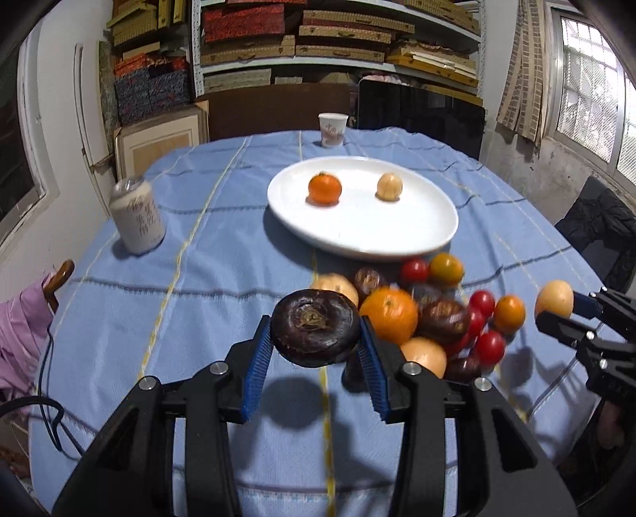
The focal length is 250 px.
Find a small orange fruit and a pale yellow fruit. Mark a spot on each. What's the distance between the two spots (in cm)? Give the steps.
Small orange fruit: at (325, 188), depth ≈ 31.0 cm
Pale yellow fruit: at (390, 186), depth ≈ 33.0 cm
Offset across the image ≈ 9.6 cm
Depth offset = 33.0 − 31.0 = 2.0 cm
Total distance = √(offset across the image² + depth offset²) = √(9.6² + 2.0²) = 9.8 cm
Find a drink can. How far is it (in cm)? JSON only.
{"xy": [137, 217], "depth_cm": 23.4}
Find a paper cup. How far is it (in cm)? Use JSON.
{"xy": [333, 129], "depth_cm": 52.6}
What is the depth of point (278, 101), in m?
1.151
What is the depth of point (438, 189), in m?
0.333
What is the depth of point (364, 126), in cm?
125.2
